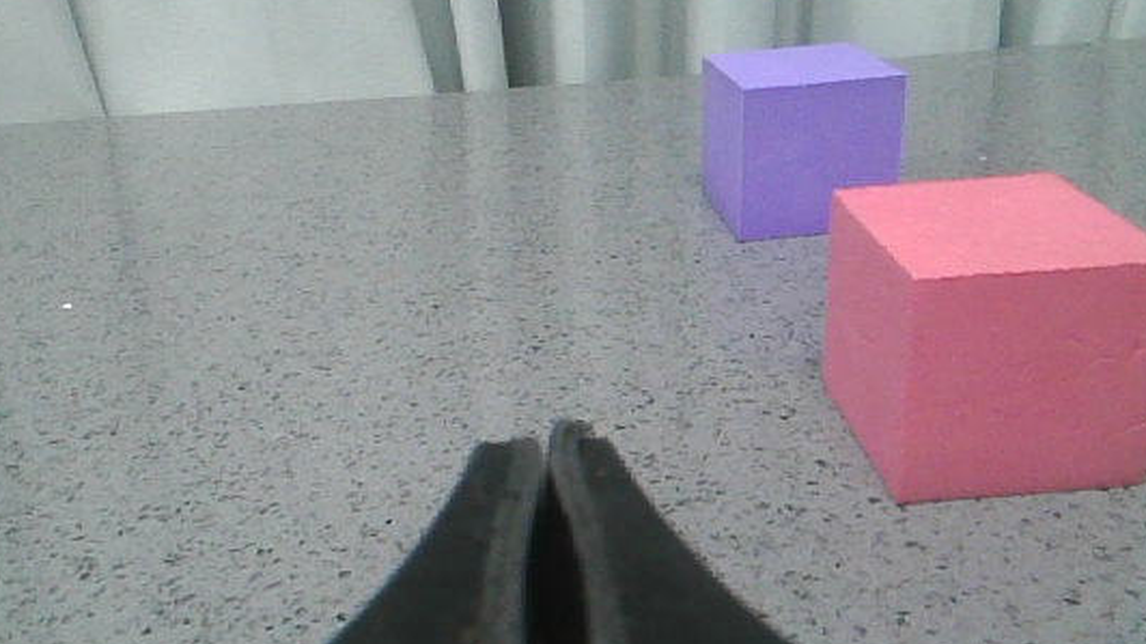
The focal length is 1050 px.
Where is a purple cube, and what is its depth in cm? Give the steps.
Position in the image: (802, 134)
Edges: (703, 142), (903, 142)
Span in pixels = 903 − 703 = 200 px
Physical span ≈ 7.9 cm
Distance from the camera = focal length × physical span ÷ span in pixels = 1050 × 7.9 ÷ 200 = 41.5 cm
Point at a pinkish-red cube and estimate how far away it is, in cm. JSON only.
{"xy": [996, 334], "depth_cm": 23.4}
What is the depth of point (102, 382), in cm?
33.2
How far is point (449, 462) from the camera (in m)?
0.279
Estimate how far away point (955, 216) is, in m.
0.259
